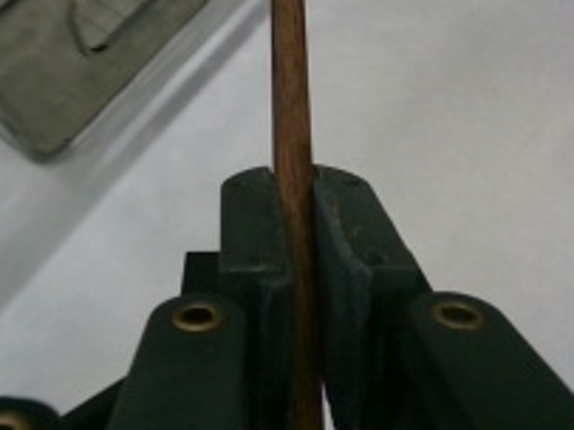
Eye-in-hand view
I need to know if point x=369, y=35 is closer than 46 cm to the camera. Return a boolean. true
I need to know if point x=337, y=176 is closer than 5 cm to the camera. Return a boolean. false
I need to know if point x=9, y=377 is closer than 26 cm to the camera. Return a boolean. true
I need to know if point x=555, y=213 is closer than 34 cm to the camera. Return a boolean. true
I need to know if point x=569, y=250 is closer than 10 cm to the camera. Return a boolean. false
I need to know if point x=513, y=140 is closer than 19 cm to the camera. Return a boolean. false
